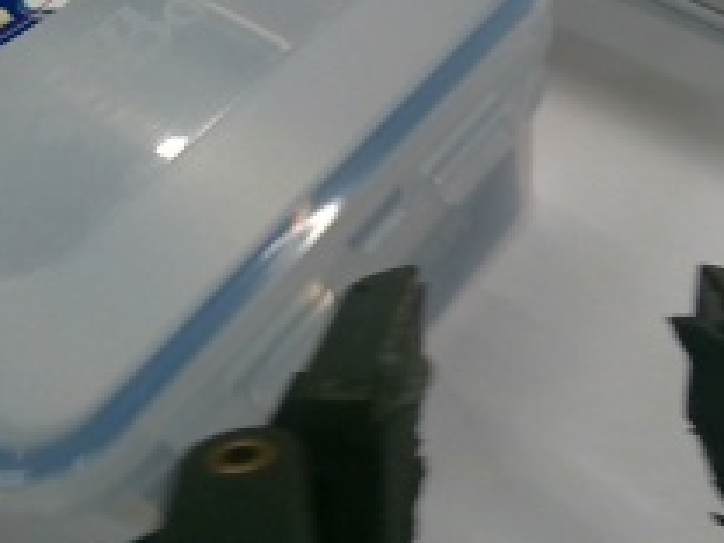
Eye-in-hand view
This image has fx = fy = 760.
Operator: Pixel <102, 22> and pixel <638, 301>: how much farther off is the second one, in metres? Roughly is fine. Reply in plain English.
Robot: 0.03 metres more distance.
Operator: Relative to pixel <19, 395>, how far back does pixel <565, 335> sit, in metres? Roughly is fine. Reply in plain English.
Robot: Around 0.06 metres deeper.
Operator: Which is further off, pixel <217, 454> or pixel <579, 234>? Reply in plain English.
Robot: Pixel <579, 234>, I'd say.
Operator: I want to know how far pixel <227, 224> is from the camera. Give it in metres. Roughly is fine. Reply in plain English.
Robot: Depth: 0.11 metres.
